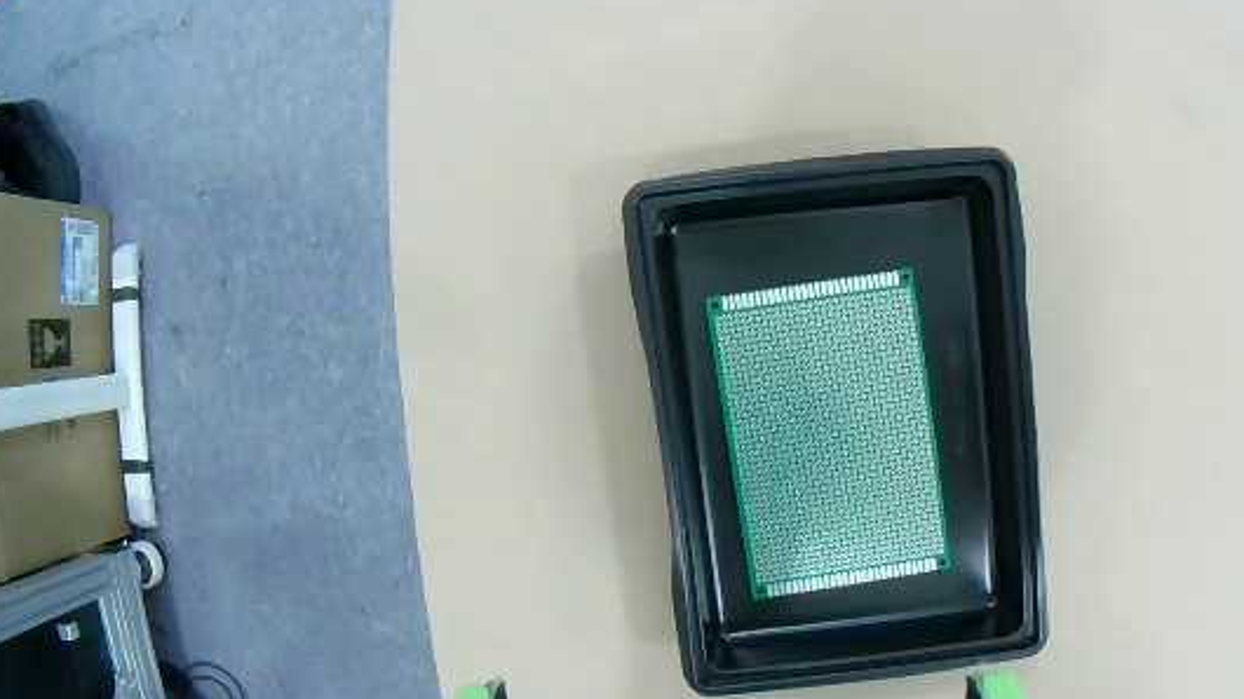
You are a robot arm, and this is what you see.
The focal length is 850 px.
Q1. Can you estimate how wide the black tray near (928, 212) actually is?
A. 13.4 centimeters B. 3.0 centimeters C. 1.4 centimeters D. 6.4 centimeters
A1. A

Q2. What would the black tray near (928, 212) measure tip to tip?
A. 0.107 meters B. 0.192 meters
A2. B

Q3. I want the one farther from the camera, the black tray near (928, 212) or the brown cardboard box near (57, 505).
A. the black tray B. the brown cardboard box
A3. B

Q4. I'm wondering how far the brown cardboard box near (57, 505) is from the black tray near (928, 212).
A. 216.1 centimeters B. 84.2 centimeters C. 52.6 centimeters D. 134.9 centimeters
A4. D

